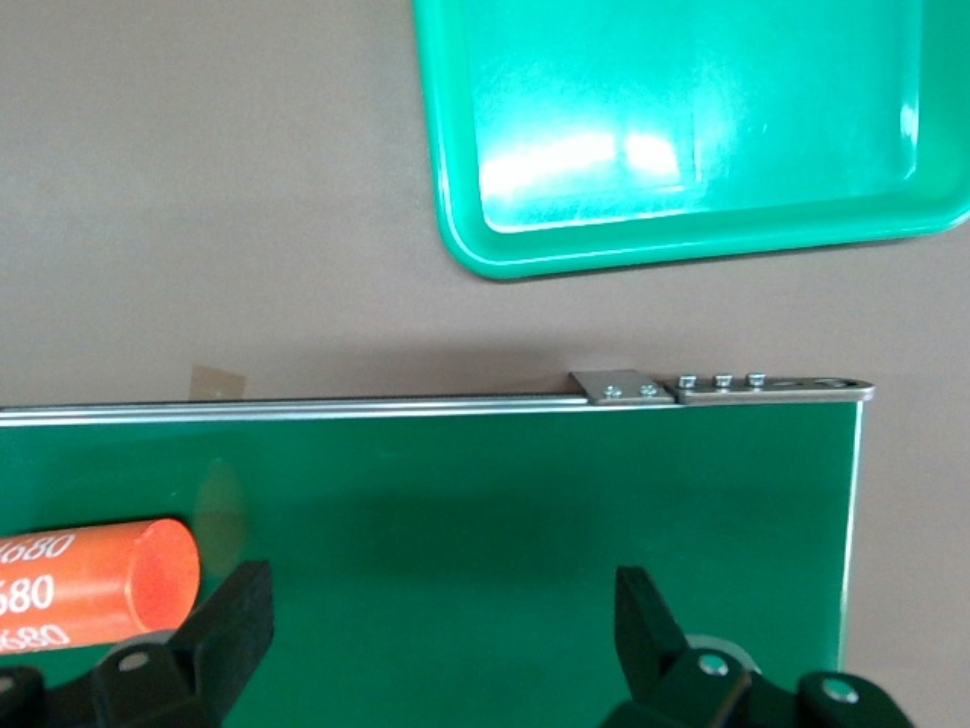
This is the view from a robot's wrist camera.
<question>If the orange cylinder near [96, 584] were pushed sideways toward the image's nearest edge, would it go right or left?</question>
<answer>left</answer>
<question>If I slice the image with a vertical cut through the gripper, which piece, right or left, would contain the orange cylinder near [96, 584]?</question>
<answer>left</answer>
